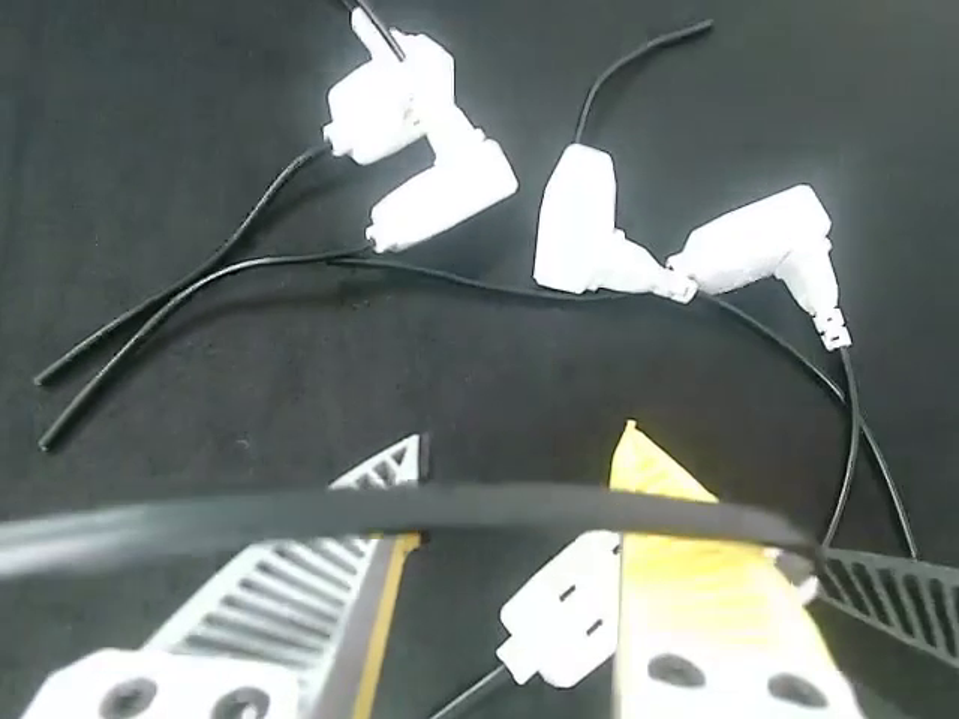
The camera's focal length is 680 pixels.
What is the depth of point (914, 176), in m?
0.31
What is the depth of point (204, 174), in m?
0.26
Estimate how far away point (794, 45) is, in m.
0.33
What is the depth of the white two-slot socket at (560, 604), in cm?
19.0
